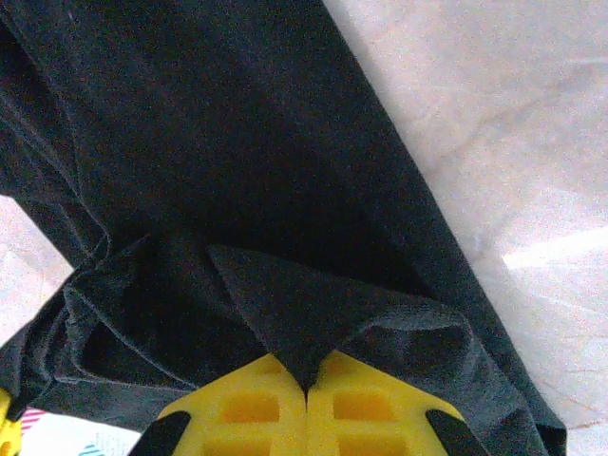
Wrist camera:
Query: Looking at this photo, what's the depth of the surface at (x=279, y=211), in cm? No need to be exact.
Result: Estimated at 15 centimetres.
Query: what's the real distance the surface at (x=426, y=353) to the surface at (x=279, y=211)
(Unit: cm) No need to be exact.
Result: ~8 centimetres
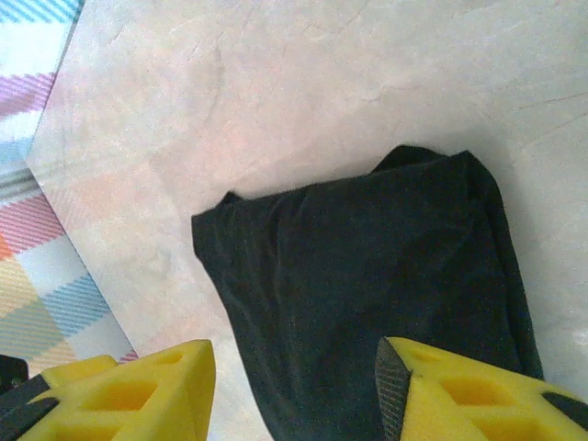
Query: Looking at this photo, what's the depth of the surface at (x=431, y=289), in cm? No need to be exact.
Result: Estimated at 18 centimetres.
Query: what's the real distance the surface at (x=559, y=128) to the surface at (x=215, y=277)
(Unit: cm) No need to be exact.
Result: ~27 centimetres
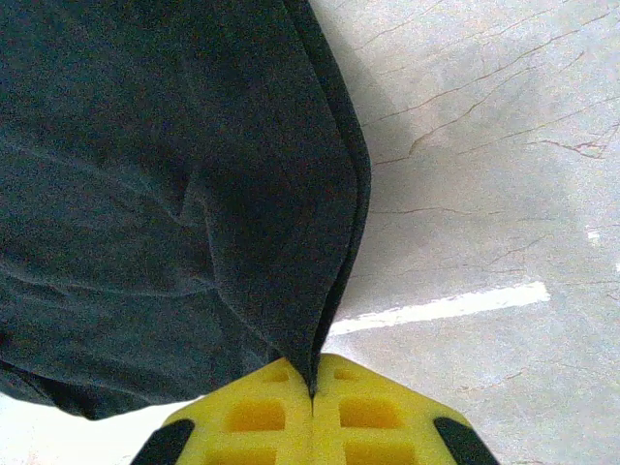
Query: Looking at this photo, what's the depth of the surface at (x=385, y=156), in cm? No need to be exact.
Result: Estimated at 14 centimetres.
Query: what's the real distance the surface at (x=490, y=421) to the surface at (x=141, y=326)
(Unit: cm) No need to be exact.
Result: ~19 centimetres
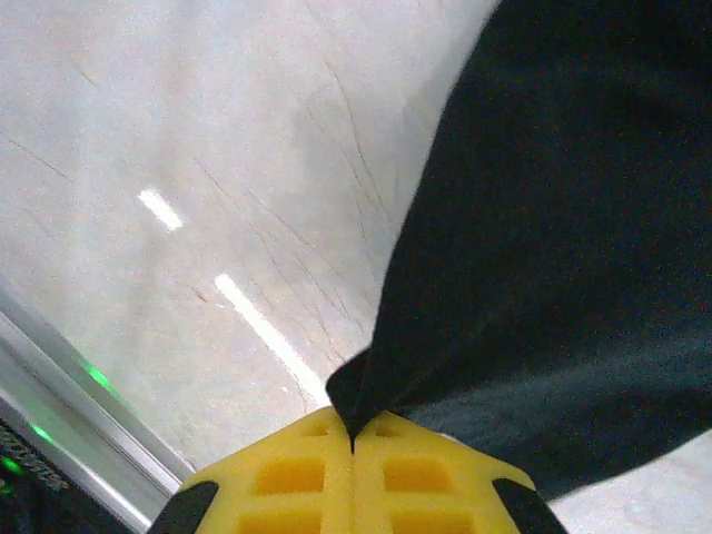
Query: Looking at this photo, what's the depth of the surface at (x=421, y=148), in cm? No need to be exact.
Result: Estimated at 15 centimetres.
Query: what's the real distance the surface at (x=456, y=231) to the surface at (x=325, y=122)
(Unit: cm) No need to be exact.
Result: ~6 centimetres
